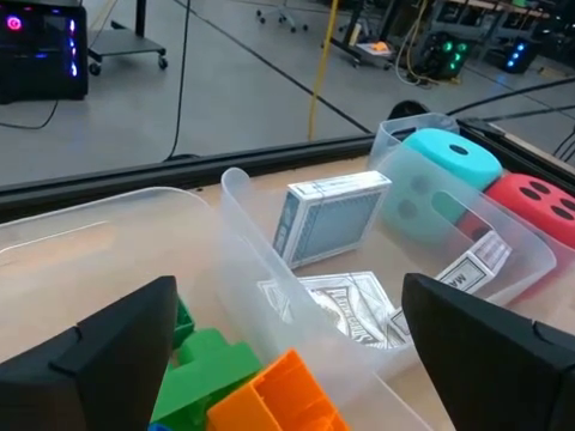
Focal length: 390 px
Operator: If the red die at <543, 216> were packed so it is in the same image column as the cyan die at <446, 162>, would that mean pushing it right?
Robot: No.
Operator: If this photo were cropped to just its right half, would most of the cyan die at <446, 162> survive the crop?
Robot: Yes.
